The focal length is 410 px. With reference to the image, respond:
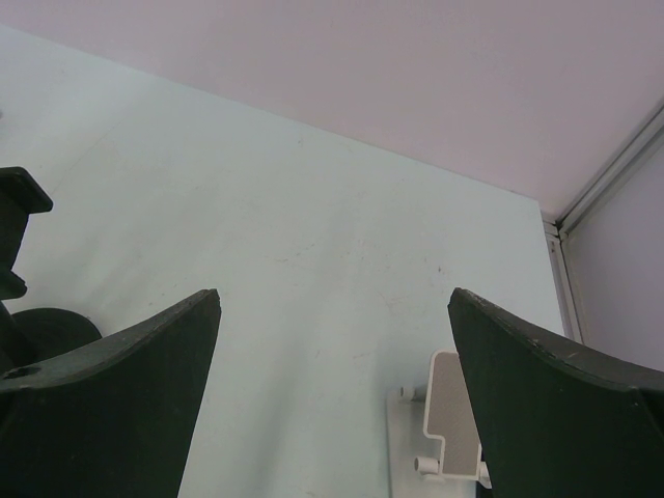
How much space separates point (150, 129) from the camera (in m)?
0.593

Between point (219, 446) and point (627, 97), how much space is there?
26.21 inches

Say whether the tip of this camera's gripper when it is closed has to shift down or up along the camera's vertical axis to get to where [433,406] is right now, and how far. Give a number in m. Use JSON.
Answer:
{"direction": "down", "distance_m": 0.101}

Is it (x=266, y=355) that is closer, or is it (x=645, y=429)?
(x=645, y=429)

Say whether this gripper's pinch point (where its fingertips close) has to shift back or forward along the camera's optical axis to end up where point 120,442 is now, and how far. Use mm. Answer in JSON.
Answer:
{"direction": "back", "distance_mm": 66}

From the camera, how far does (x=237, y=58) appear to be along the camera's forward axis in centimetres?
64.1

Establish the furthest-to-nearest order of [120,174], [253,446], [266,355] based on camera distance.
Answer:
[120,174] > [266,355] > [253,446]

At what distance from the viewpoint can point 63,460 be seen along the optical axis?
0.220 ft

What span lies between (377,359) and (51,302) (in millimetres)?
331

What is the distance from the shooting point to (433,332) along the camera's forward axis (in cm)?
47.2

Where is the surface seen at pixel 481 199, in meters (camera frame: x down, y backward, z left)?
(-0.086, -0.666, -0.239)

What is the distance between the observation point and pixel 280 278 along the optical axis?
0.473m

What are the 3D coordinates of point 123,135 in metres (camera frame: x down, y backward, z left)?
(-0.166, -0.571, 0.302)

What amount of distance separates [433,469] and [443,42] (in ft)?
1.732

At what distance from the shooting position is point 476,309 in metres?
0.123

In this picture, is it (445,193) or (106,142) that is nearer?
(106,142)

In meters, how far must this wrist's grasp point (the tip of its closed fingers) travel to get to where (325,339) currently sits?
0.295

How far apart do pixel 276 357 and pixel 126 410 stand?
33.2 centimetres

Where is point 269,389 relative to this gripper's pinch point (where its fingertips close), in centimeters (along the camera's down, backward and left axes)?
(11.4, -23.6, 6.3)

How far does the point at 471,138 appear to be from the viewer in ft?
2.132

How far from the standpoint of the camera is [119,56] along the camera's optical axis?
2.246 feet

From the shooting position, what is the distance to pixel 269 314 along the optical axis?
1.438 feet

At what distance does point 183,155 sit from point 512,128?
0.494 metres

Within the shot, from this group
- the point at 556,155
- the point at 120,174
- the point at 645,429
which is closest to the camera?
the point at 645,429

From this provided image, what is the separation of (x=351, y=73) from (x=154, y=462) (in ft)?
2.026

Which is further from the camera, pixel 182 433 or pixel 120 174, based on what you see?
pixel 120 174

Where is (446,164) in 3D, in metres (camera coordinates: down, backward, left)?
(-0.150, -0.692, -0.188)
